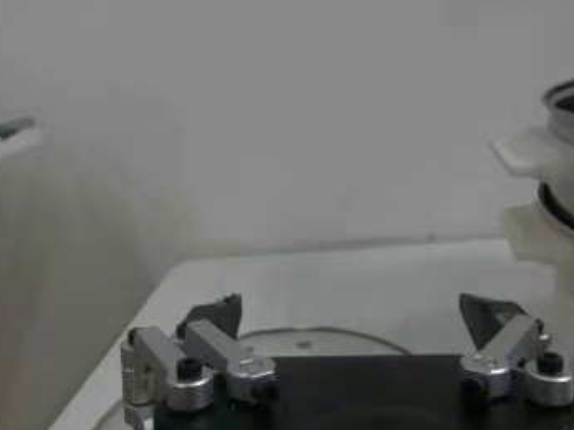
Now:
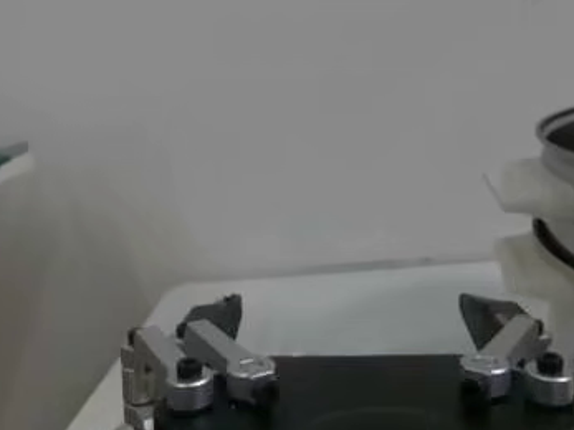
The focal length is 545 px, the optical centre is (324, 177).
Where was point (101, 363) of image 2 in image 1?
[101, 342]
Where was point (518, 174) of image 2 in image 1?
[525, 140]
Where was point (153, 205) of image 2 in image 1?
[158, 181]
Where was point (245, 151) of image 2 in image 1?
[250, 127]
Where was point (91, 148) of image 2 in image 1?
[96, 123]
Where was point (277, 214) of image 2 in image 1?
[281, 190]
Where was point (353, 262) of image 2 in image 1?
[357, 238]
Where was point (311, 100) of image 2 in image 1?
[316, 75]
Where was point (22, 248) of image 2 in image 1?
[28, 224]
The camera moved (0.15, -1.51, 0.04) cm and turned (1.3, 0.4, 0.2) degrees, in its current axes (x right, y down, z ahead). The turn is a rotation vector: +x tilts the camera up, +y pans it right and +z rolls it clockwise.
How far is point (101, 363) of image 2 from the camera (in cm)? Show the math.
In image 1: (101, 342)
Lens distortion: small
With the camera's turn undone = (101, 342) rotated by (-1.3, -0.4, -0.2) degrees = (96, 357)
Shift in y = 357 - 363 = -6 px, too small to triangulate
Depth ~ 78.5 cm
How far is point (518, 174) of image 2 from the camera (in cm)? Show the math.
In image 1: (525, 140)
Lens distortion: small
With the camera's turn undone = (525, 140) rotated by (-1.3, -0.4, -0.2) degrees = (520, 152)
Shift in y = 152 - 174 = -22 px
Pixels from centre = 152 - 177 = -25 px
Depth = (focal length * move down - pixels from centre * move ahead) / shift = (545 * (-1.51) - (-25) * 0.04) / (-22) = (-822.95 - (-1)) / (-22) = -821.95 / (-22) = 37.4 cm
